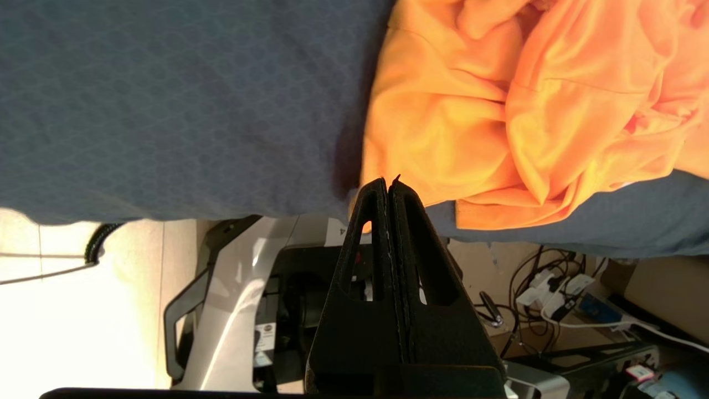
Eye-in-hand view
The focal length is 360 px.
Taking depth into account, what's the distance between pixel <414, 42> and pixel <31, 313>?
approximately 32.9 in

Out of pixel <88, 286> and pixel <638, 265>, which one is the farther away?
pixel <638, 265>

Estimate the camera's range to pixel <627, 380>.
approximately 20.1 in

Need depth of pixel <81, 296> from the camera.
approximately 26.7 in

Compute the depth of pixel <31, 313> in camera coordinates.
approximately 25.7 in

How far is pixel <519, 17> from where the picture was taken?
approximately 7.4 in

Report the depth value at pixel <414, 42>.
approximately 6.4 in

